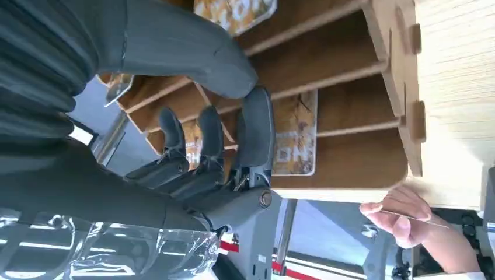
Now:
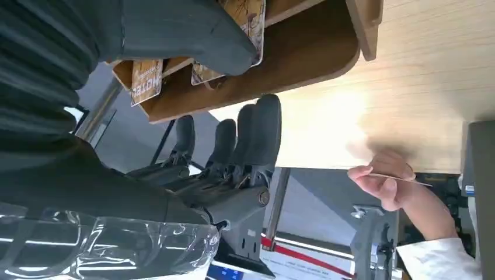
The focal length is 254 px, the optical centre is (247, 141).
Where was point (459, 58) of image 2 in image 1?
[476, 112]
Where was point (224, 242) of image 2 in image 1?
[234, 268]
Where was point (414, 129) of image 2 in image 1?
[430, 170]
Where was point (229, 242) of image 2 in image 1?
[239, 269]
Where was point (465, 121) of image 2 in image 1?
[485, 166]
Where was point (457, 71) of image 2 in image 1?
[475, 123]
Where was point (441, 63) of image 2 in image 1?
[458, 116]
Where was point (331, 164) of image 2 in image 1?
[345, 197]
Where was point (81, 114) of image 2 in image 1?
[91, 136]
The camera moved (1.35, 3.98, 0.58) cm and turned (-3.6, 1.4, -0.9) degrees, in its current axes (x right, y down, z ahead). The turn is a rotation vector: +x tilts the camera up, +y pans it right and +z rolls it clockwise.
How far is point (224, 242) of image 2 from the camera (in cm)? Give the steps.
Same point in image 1: (234, 268)
Lens distortion: small
Without the rotation = (234, 268) rotated by (3.6, -1.4, 0.9) degrees = (226, 249)
Disparity in y = 249 - 242 = 7 px, too small to triangulate
Depth by eye ≈ 120.1 cm
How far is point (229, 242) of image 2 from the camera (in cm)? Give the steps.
Same point in image 1: (239, 269)
Lens distortion: small
Without the rotation = (239, 269) rotated by (3.6, -1.4, 0.9) degrees = (231, 250)
Disparity in y = 250 - 242 = 8 px, too small to triangulate
Depth by eye ≈ 122.0 cm
